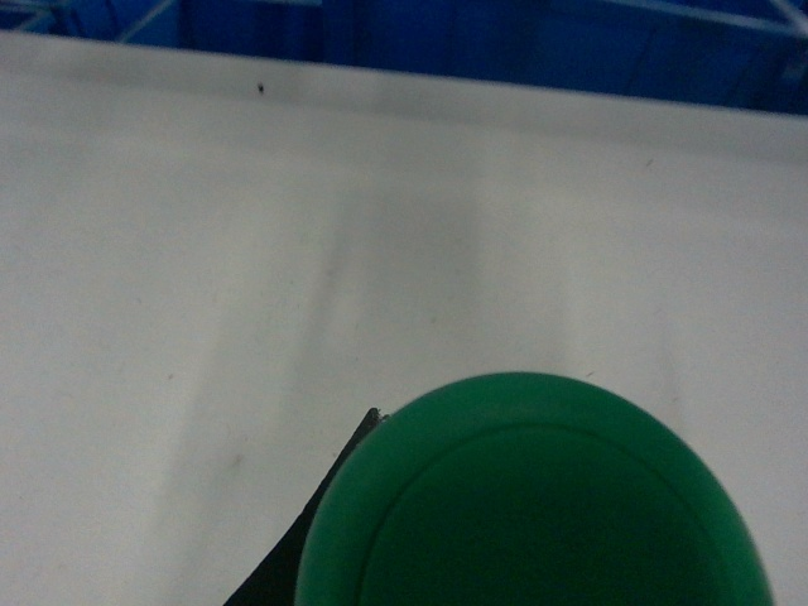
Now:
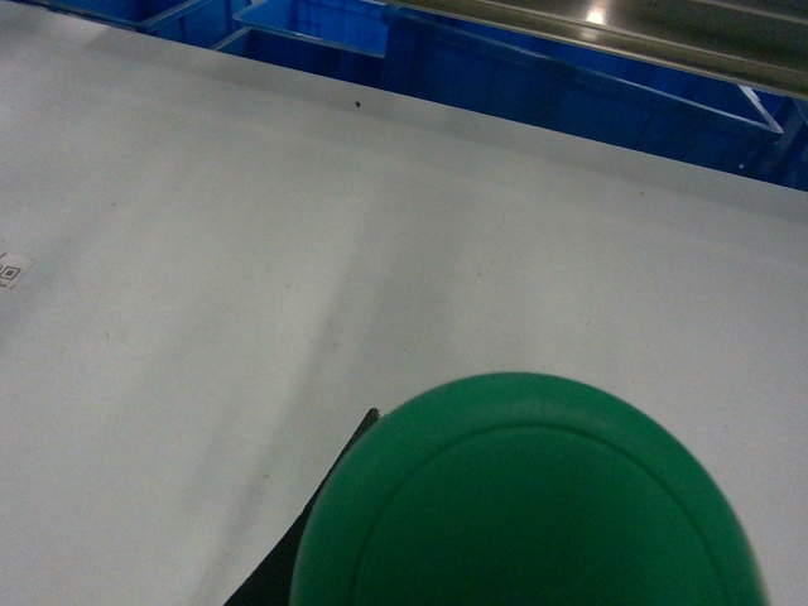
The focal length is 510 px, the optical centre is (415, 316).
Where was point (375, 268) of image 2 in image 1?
[289, 330]
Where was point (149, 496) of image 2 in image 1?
out of view
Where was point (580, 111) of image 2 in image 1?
[561, 45]
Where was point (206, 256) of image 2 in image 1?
[57, 346]
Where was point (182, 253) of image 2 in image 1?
[23, 345]
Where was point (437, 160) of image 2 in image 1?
[369, 154]
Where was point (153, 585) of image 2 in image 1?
out of view
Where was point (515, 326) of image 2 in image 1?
hidden
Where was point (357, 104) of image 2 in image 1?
[260, 88]
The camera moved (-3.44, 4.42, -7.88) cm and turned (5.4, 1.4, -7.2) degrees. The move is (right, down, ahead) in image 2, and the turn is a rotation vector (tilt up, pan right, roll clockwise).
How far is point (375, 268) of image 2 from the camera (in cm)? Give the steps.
In image 1: (289, 330)
Lens distortion: small
Corrected for the turn = (289, 330) rotated by (-5.4, -1.4, 7.2) degrees = (271, 362)
Parallax in x = 271 - 375 = -104 px
Pixels from centre = 271 - 415 = -144 px
Depth = (focal length · move right - pixels from centre · move ahead) / parallax = (510 · (-3.44) - (-144) · (-7.88)) / (-104) = (-1754.4 - 1134.72) / (-104) = -2889.12 / (-104) = 27.8 cm
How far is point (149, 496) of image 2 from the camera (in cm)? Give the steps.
In image 1: out of view, so can't triangulate
Depth ≈ 20.1 cm
